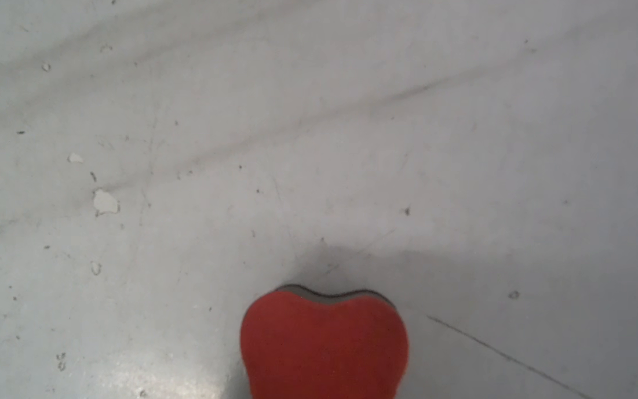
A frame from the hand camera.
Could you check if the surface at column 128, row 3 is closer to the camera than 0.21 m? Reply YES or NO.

YES

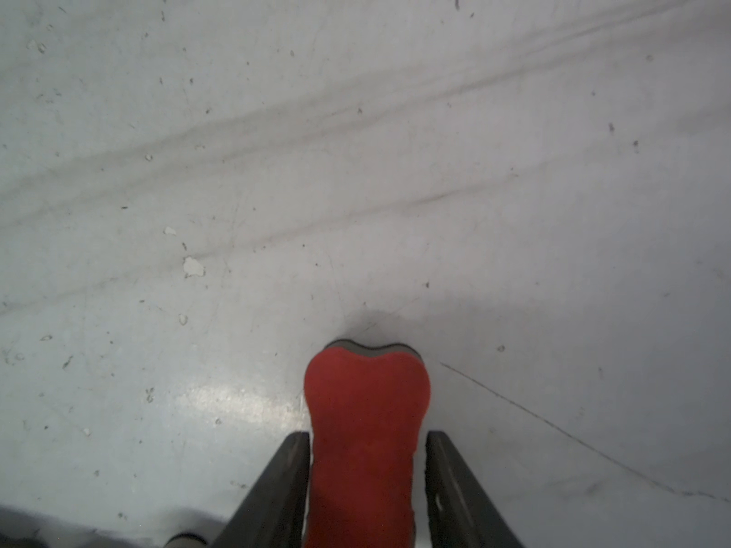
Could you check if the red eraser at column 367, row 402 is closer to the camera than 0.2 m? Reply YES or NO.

YES

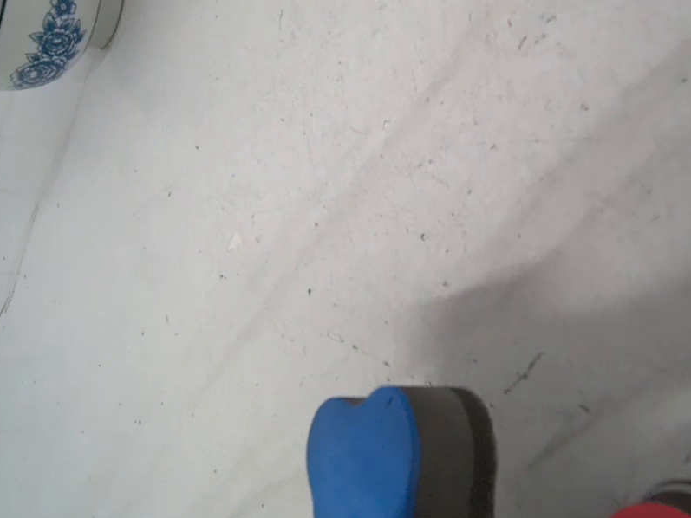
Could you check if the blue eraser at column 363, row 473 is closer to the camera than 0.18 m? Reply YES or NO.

YES

